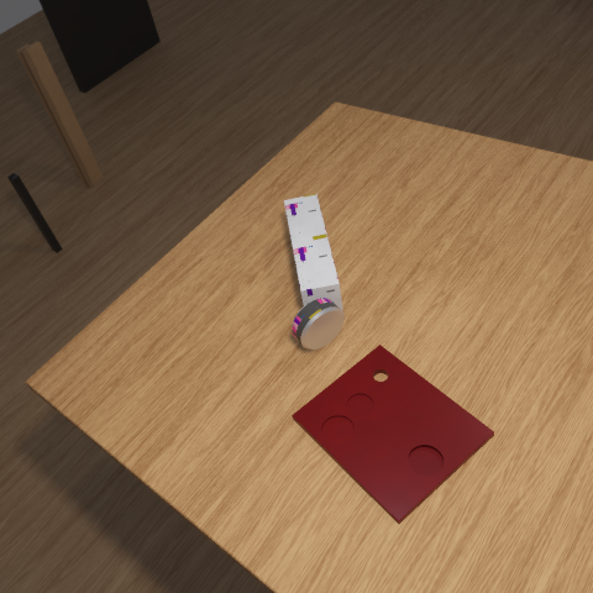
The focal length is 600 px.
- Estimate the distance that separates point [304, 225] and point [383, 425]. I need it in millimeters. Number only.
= 388
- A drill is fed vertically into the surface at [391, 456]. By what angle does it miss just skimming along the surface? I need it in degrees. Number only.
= 90
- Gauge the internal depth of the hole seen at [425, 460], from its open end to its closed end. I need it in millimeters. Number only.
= 7
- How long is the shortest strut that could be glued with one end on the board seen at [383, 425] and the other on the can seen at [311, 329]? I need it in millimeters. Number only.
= 62
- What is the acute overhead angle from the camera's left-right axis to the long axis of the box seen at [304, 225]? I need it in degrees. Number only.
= 82
